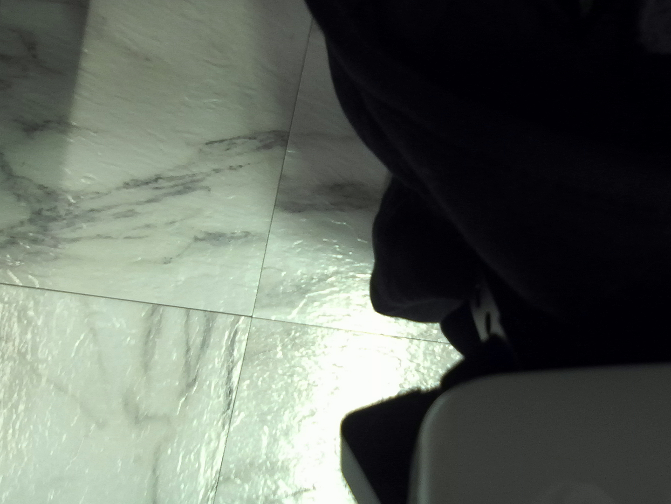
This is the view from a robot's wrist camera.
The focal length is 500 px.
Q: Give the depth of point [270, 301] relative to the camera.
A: About 26 centimetres.
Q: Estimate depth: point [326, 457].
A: About 28 centimetres.
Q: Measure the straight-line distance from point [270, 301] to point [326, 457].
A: About 10 centimetres.
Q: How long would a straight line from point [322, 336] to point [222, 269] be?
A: About 6 centimetres.
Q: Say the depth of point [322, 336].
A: About 27 centimetres.
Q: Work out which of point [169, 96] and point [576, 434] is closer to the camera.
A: Point [576, 434].
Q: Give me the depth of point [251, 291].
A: About 26 centimetres.
